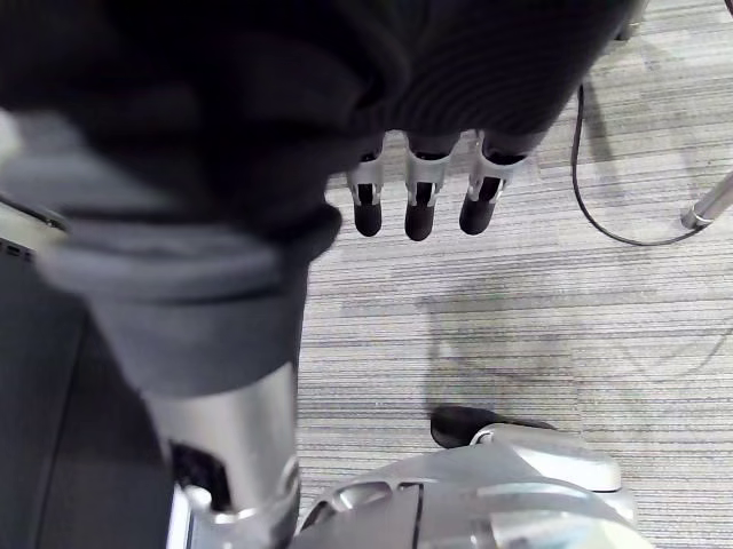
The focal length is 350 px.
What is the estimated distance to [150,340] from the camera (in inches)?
2.15

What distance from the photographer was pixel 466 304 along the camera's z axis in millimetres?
618

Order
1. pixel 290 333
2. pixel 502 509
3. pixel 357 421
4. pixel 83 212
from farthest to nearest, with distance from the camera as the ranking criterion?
pixel 357 421 > pixel 502 509 > pixel 290 333 > pixel 83 212

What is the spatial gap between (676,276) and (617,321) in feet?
0.40

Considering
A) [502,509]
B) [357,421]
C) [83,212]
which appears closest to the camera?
[83,212]

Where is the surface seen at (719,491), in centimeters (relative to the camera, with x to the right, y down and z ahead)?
(52.4, 29.7, 48.5)

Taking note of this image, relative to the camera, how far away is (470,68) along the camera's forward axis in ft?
0.20

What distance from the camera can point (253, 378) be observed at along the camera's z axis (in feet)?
0.21

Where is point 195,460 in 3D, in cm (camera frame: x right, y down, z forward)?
(-3.2, 3.4, 6.8)

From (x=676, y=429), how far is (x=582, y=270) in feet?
0.89

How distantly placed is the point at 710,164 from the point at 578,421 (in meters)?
0.49

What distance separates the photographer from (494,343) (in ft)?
1.94

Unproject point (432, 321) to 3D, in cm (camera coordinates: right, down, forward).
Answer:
(13.4, 6.2, 62.3)

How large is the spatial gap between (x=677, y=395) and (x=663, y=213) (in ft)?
0.98

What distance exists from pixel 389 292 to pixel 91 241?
616 mm

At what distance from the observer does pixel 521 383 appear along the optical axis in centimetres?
56.8

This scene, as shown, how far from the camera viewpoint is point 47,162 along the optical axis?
41 mm

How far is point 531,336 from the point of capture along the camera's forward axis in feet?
1.91

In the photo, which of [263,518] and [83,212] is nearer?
[83,212]

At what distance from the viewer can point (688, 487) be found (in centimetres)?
49.6

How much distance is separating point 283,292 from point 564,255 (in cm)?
66.0

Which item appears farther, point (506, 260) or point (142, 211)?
point (506, 260)

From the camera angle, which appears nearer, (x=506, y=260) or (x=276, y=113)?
(x=276, y=113)
